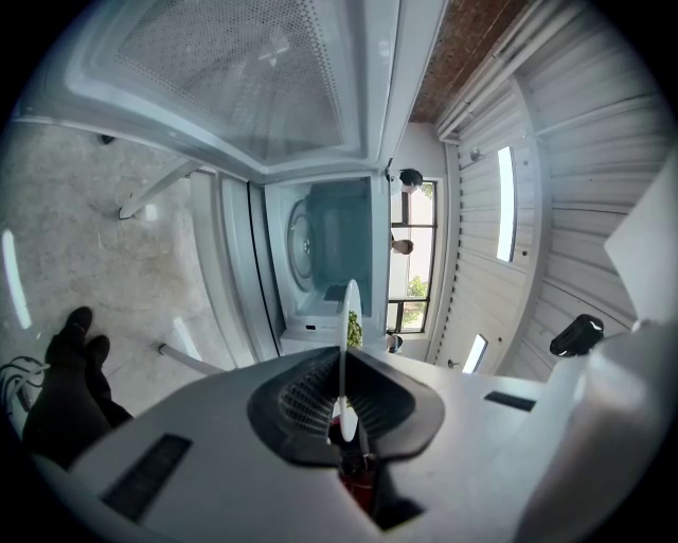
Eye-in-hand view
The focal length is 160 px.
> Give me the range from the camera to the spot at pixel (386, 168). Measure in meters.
Looks like 0.218 meters.
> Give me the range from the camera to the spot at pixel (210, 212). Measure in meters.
Looks like 0.217 meters.
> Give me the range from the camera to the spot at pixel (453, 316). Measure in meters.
Looks like 2.673 meters.
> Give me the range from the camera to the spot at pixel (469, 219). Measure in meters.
Looks like 2.161 meters.
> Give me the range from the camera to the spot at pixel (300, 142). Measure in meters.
Looks like 0.163 meters.
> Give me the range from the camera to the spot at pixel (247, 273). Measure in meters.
Looks like 0.280 meters.
